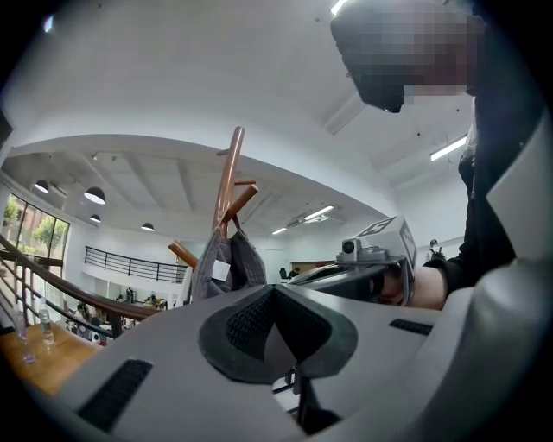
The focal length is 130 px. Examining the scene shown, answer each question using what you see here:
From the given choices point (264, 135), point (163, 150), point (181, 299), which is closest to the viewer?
point (163, 150)

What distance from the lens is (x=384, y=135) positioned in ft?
5.72

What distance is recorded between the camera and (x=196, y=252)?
587.2 centimetres

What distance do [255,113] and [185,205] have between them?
5.37m

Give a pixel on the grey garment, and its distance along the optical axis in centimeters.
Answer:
(224, 264), 20.7 centimeters

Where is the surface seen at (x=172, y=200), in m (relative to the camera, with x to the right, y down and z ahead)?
(-4.236, -0.880, 4.569)

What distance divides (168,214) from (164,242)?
4.287ft

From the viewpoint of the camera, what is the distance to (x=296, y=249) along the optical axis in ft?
21.09

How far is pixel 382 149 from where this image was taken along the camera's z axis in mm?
2030

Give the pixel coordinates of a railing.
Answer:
(54, 282)

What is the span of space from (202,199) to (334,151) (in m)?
4.83

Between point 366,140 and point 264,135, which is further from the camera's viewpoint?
point 366,140

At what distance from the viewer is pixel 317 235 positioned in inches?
219.75

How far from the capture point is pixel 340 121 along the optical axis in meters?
1.58

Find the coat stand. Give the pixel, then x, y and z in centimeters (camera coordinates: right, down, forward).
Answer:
(227, 184), at (-10.4, -8.3, 27.2)

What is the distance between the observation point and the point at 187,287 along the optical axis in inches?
154.49

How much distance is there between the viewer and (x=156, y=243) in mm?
4759

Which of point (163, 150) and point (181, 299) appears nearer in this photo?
point (163, 150)

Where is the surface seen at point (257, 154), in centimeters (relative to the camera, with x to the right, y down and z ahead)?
(-14.8, -55.8, 101.1)

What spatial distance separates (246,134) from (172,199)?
522.9 cm
